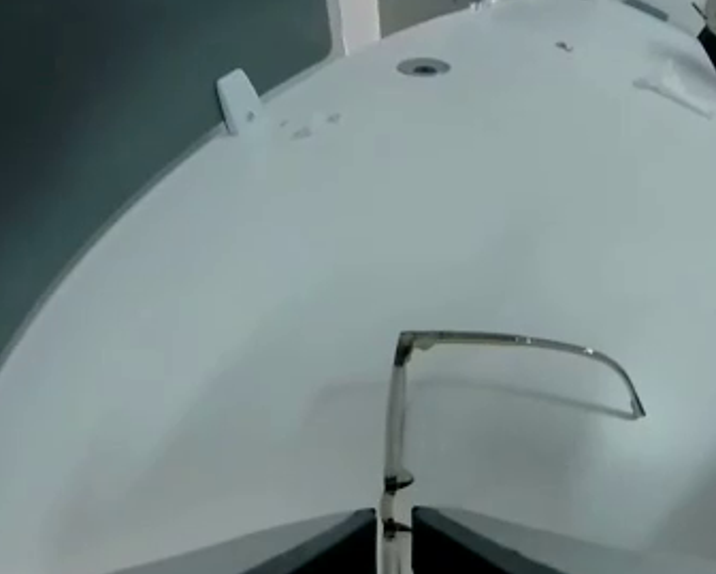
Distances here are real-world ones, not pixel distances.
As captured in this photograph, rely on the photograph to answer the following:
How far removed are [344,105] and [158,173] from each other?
19.9 centimetres

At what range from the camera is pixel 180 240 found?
0.255 metres

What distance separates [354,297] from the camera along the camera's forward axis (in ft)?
0.668

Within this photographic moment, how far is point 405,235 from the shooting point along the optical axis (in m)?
0.228

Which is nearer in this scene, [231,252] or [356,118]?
[231,252]

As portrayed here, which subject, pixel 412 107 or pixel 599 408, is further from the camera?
pixel 412 107

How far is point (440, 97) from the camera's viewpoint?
0.338 meters

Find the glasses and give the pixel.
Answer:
(514, 342)

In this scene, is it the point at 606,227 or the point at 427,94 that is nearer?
the point at 606,227

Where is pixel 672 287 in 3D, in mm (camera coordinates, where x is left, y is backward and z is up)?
(-236, -181, 13)

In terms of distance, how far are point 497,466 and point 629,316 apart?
0.463 ft

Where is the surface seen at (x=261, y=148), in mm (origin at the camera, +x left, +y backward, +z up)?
(95, -313, 137)

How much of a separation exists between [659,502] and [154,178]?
0.472 metres

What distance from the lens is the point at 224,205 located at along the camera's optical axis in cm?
27.0

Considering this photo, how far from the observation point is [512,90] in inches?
13.50

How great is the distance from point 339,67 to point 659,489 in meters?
0.533

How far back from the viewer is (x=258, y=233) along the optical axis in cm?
24.6

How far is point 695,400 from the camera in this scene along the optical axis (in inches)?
5.27
